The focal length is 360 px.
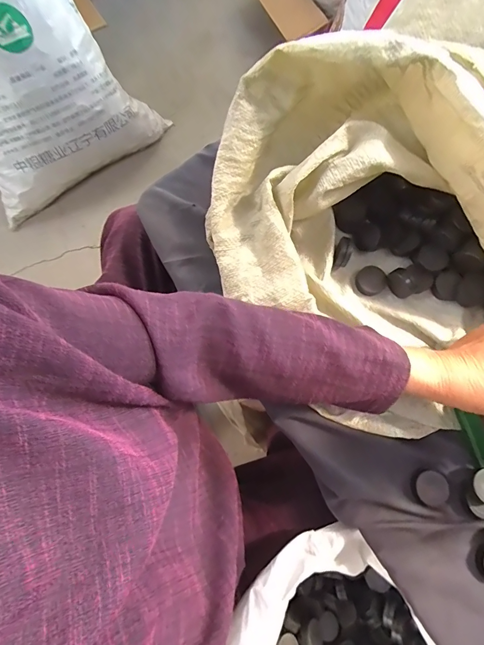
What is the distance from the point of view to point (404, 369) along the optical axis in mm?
309

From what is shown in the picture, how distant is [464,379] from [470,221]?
168 millimetres

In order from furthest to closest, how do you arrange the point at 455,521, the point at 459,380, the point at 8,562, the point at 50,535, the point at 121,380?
the point at 455,521, the point at 459,380, the point at 121,380, the point at 50,535, the point at 8,562

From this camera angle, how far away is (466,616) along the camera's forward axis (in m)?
0.34

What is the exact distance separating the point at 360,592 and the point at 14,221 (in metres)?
1.17

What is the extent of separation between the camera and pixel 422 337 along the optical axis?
0.39 m

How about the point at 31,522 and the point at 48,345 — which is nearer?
the point at 31,522

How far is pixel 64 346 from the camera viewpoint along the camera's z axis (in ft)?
0.71

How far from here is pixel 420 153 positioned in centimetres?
37.6

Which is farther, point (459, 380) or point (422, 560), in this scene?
point (422, 560)

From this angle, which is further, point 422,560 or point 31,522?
point 422,560

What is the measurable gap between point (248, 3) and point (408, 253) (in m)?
1.14

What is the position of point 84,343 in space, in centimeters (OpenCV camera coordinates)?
(-10.3, 1.4, 23.3)

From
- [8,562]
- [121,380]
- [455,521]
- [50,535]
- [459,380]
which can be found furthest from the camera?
[455,521]

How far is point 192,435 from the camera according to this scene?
0.38 metres

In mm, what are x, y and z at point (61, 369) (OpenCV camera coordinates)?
(-111, 29, 220)

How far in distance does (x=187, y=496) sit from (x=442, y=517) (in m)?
0.25

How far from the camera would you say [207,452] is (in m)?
0.41

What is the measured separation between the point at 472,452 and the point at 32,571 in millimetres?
395

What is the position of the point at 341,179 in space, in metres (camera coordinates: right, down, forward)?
(0.092, -0.132, 0.330)

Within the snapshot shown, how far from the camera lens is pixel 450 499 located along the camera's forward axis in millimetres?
360

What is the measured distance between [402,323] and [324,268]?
0.11 m

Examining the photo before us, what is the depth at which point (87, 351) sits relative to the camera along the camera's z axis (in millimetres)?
234
